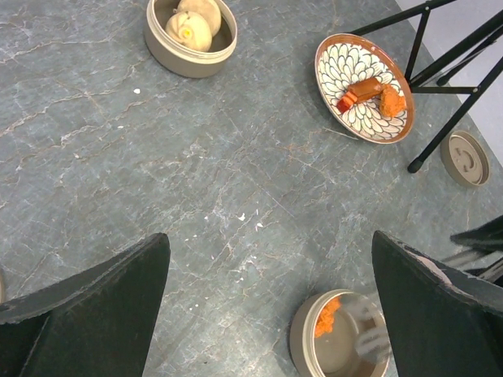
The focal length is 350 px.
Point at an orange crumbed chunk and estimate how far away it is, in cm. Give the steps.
Position in the image: (327, 317)
Edge pixels: (321, 335), (333, 298)
Size in pixels = sqrt((333 - 321)**2 + (335 - 298)**2) = 39 px
True size ~ 4.4 cm
Distance = focal length * true size / size in pixels = 350 * 4.4 / 39 = 39.5 cm
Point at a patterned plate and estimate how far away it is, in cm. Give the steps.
Position in the image: (353, 61)
Edge pixels: (320, 45), (407, 132)
Size in pixels = sqrt((407 - 320)**2 + (132 - 45)**2) = 123 px
True size ~ 20.4 cm
Distance = focal length * true size / size in pixels = 350 * 20.4 / 123 = 58.0 cm
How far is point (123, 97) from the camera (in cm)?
42.2
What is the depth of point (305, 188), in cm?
50.0
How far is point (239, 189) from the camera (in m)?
0.453
